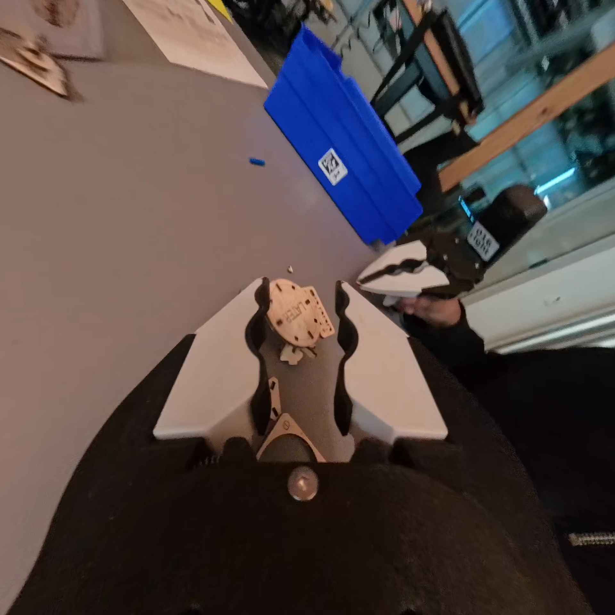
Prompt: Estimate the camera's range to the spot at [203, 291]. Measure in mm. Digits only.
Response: 177

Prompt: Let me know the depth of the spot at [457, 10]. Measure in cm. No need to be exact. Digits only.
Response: 453

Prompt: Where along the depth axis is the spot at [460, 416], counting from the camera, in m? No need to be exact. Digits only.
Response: 0.07

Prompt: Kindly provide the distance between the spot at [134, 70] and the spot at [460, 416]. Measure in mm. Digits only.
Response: 334

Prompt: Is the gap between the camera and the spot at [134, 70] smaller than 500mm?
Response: yes

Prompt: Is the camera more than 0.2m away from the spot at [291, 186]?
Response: yes

